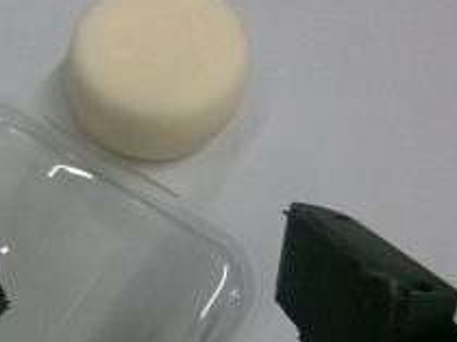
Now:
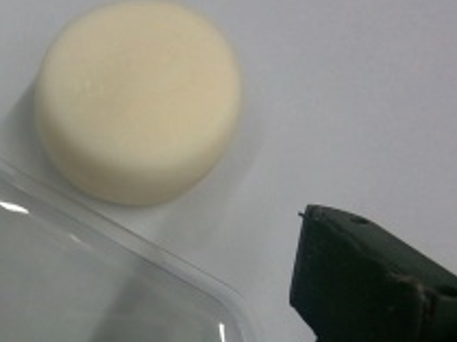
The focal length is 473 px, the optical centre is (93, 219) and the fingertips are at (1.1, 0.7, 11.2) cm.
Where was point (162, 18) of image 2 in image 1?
out of view
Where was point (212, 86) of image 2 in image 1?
[222, 49]
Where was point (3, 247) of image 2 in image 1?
[34, 195]
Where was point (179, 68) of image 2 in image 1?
[194, 34]
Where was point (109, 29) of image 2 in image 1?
out of view
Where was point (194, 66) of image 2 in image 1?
[207, 33]
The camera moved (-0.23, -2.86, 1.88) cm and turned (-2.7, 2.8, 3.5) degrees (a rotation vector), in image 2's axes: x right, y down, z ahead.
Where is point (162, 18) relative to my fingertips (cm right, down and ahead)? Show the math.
In image 1: out of view, so can't triangulate
Depth ≈ 15.3 cm
Right of the camera = (x − centre x) × depth ÷ focal length = (162 − 93) × 15.3 ÷ 473 = 2.2 cm
Down from the camera = (y − centre y) × depth ÷ focal length = (18 − 219) × 15.3 ÷ 473 = -6.5 cm
From the fingertips = (right, down, depth) − fingertips = (2.2, -6.5, 15.3) − (1.1, 0.7, 11.2) = (1.1, -7.2, 4.1) cm
Between the fingers? no
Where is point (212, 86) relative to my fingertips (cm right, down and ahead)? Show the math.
In image 1: (222, 49)
Lens distortion: small
With the camera's turn undone = (222, 49) rotated by (2.7, -2.8, -3.5) degrees = (188, 19)
Parallax in y = 19 − 86 = -67 px
Pixels from centre = 19 − 219 = -200 px
Depth = (focal length × move down − pixels from centre × move ahead) ÷ parallax = (473 × (-2.86) − (-200) × 1.88) ÷ (-67) = (-1352.78 − (-376)) ÷ (-67) = -976.78 ÷ (-67) = 14.6 cm
Right of the camera = (x − centre x) × depth ÷ focal length = (212 − 93) × 14.6 ÷ 473 = 3.7 cm
Down from the camera = (y − centre y) × depth ÷ focal length = (86 − 219) × 14.6 ÷ 473 = -4.1 cm
From the fingertips = (right, down, depth) − fingertips = (3.7, -4.1, 14.6) − (1.1, 0.7, 11.2) = (2.6, -4.8, 3.4) cm
Between the fingers? no
